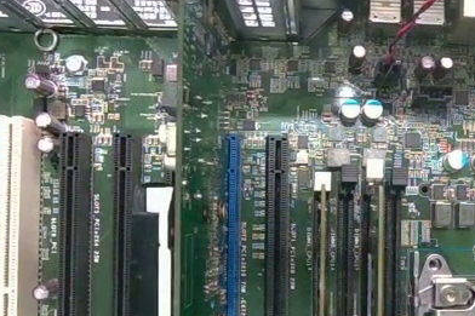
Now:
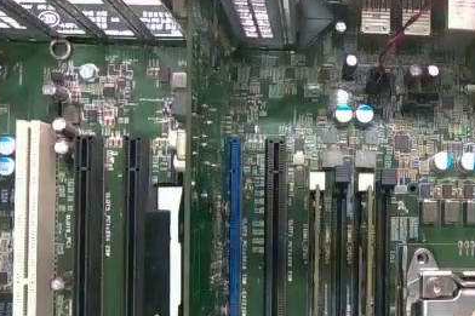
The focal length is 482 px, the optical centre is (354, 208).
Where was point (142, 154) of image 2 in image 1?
[133, 152]
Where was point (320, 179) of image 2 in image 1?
[326, 180]
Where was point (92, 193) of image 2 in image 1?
[79, 194]
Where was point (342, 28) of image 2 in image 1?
[349, 17]
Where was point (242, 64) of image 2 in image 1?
[242, 56]
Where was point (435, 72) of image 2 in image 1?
[449, 64]
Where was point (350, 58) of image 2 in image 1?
[358, 49]
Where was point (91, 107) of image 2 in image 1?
[79, 102]
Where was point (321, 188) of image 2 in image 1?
[327, 189]
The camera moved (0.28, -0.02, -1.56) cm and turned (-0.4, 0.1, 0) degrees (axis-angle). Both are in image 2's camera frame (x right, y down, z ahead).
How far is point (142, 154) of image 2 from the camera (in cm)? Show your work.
In image 1: (133, 152)
Lens distortion: small
With the camera's turn undone = (133, 152) rotated by (0.4, -0.1, 0) degrees = (132, 149)
Parallax in x = 132 - 142 = -10 px
Pixels from centre = 132 - 354 = -222 px
Depth = (focal length × move right - pixels from centre × move ahead) / parallax = (482 × 0.28 - (-222) × (-1.56)) / (-10) = (134.96 - 346.32) / (-10) = -211.36 / (-10) = 21.1 cm
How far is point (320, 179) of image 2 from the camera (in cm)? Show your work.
In image 1: (326, 180)
Lens distortion: small
With the camera's turn undone = (326, 180) rotated by (0.4, -0.1, 0) degrees = (325, 177)
Parallax in x = 325 - 320 = 5 px, too small to triangulate
Depth ≈ 20.2 cm
